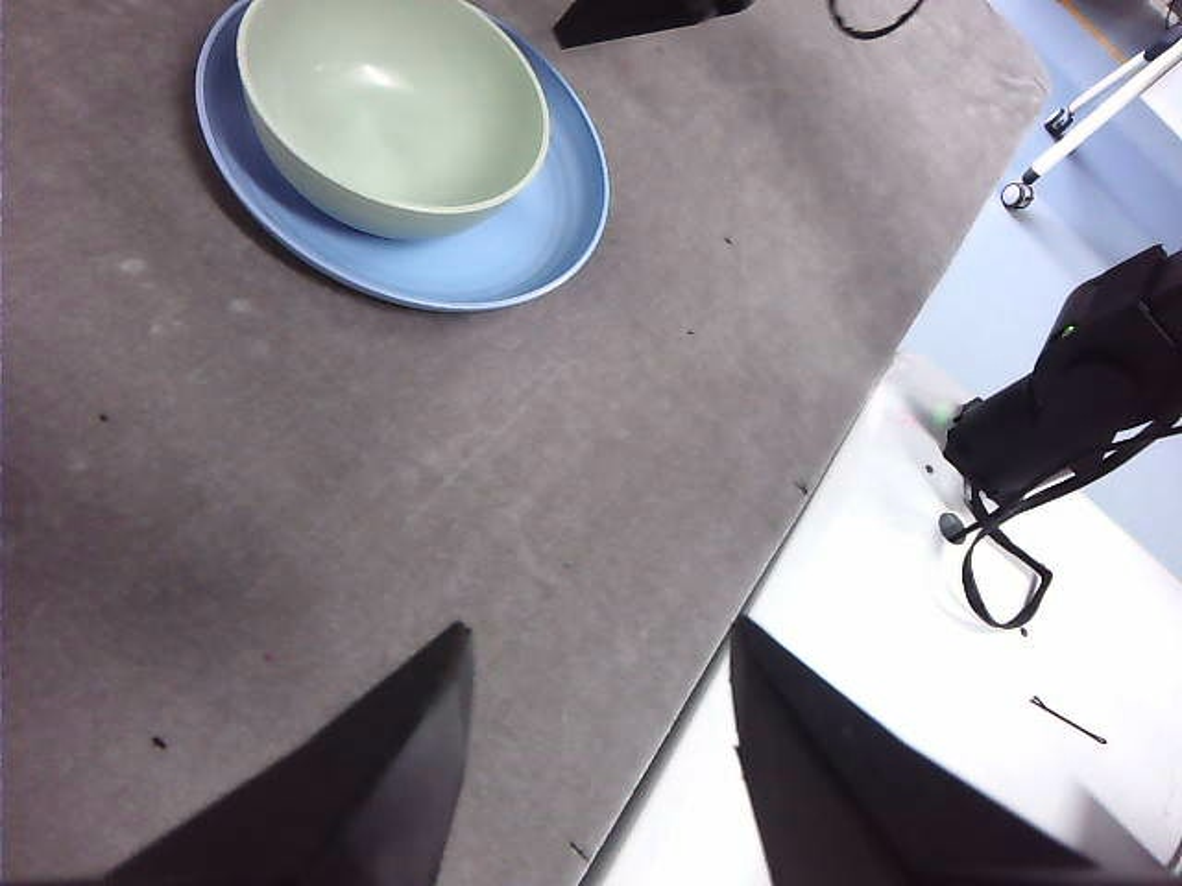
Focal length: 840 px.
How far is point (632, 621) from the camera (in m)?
0.384
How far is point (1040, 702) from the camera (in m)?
0.475
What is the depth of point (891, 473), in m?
0.496
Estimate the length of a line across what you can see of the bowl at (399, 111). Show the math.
Actual size ≈ 13.7 cm
Opposite edges: (252, 119), (547, 119)
Apparent size = 547 − 252 = 295 px
